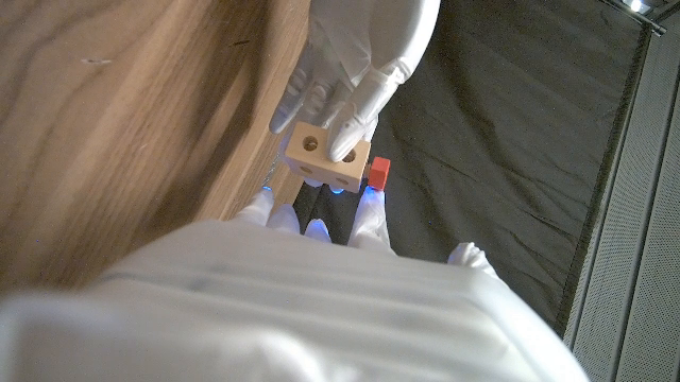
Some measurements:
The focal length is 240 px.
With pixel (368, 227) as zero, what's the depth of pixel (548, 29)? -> 64.4 centimeters
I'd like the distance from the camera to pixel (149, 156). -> 16.7 centimeters
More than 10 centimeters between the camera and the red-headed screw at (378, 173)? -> yes
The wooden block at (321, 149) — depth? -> 18.5 centimeters
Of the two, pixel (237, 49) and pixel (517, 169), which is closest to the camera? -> pixel (237, 49)
